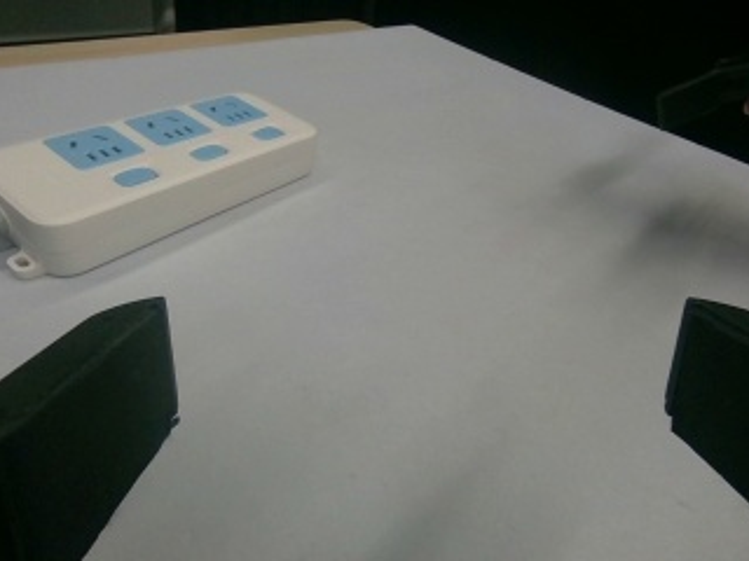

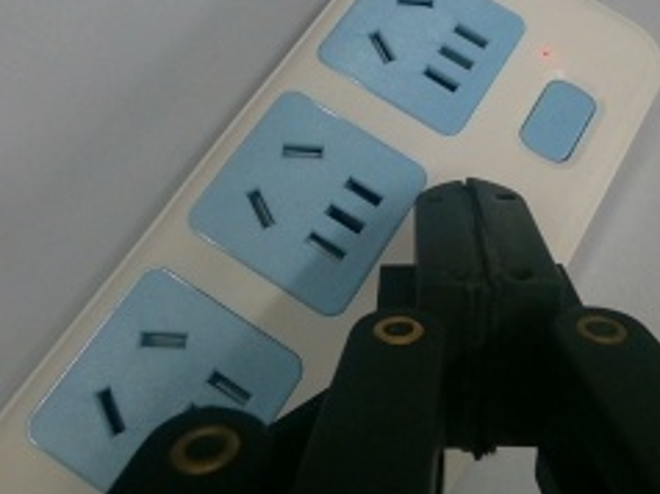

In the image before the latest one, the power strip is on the left.
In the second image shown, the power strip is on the right.
